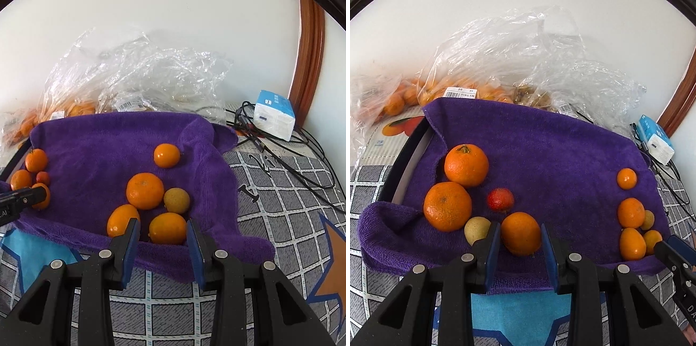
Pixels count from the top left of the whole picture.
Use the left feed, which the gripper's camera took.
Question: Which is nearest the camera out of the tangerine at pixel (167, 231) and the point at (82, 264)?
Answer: the point at (82, 264)

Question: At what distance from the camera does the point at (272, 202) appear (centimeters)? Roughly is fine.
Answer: 18 cm

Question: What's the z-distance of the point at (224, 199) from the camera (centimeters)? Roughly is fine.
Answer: 16 cm

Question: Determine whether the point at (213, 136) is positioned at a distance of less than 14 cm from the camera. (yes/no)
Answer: no

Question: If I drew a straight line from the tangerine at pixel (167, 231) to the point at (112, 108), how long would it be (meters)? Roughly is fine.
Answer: 0.24 m

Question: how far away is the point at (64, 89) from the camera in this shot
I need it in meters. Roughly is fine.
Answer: 0.29 m

